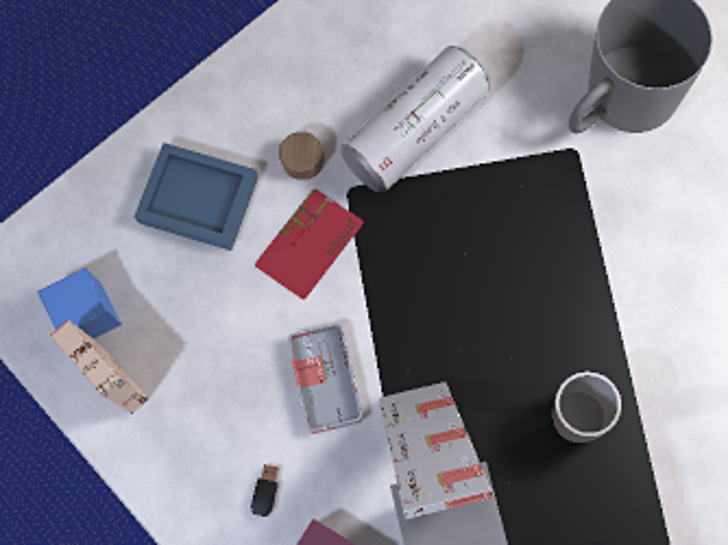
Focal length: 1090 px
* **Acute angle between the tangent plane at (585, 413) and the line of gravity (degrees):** 90
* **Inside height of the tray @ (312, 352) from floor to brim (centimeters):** 1.0
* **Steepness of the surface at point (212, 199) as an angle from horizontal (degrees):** 0
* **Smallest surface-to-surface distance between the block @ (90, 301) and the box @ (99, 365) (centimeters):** 0.7
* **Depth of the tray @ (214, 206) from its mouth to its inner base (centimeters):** 0.8
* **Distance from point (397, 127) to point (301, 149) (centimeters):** 8.9
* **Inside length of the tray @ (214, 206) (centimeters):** 6.8
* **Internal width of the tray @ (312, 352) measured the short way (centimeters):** 4.2
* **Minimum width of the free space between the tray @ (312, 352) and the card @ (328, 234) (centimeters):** 3.0
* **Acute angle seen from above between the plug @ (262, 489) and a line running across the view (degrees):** 77
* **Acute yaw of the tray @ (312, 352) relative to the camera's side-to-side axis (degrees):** 77
